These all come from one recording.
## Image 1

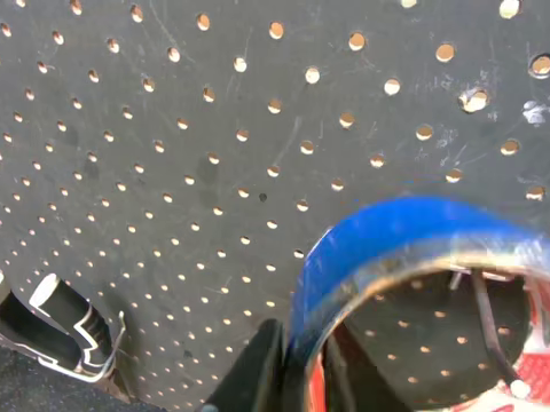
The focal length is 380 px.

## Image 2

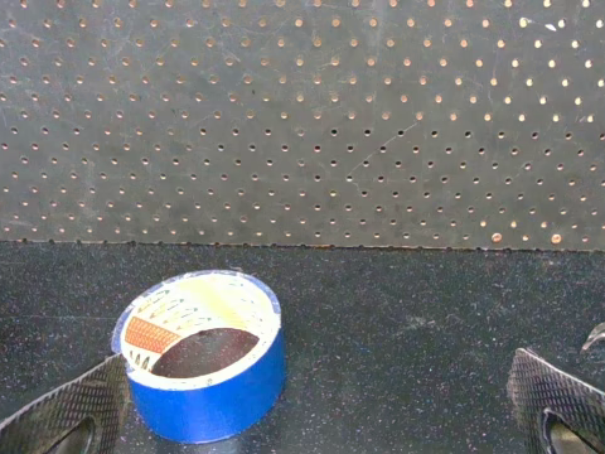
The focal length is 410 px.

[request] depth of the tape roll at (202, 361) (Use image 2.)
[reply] 27.0 cm
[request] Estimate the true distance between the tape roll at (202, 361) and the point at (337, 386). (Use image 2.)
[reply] 8.9 cm
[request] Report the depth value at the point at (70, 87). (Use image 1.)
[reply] 17.8 cm
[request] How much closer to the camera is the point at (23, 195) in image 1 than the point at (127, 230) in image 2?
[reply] 14.9 cm
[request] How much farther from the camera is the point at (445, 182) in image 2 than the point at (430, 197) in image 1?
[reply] 18.7 cm
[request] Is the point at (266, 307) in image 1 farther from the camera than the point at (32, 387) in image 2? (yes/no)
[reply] No
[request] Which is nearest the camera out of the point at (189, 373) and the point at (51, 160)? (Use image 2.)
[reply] The point at (189, 373)
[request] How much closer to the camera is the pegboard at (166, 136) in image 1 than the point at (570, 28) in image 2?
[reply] 9.8 cm
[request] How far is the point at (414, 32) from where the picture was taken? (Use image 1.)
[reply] 11.8 cm
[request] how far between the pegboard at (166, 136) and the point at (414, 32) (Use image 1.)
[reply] 11.2 cm
